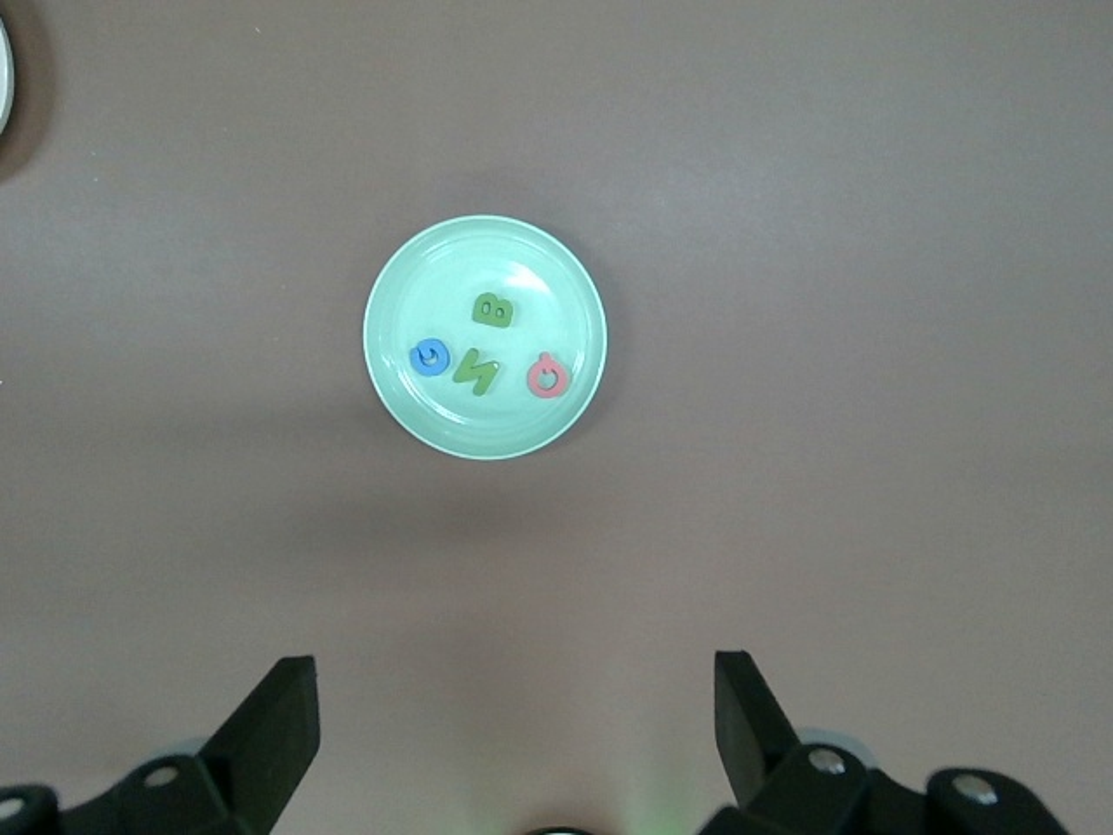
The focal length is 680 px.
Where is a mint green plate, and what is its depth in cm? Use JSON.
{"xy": [484, 322], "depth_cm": 56.6}
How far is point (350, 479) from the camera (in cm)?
59.9
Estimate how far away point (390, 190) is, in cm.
55.2
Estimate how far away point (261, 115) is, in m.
0.543
